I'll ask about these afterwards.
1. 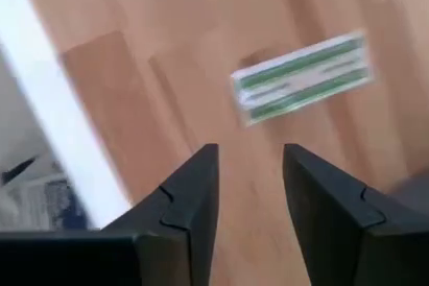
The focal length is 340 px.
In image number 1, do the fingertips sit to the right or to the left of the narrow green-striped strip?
left

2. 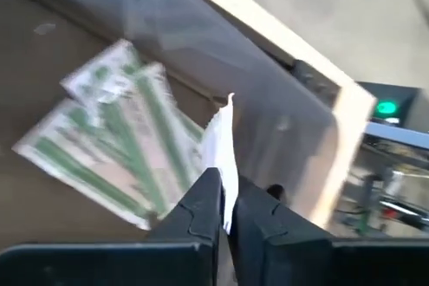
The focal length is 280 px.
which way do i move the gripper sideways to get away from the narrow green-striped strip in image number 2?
right

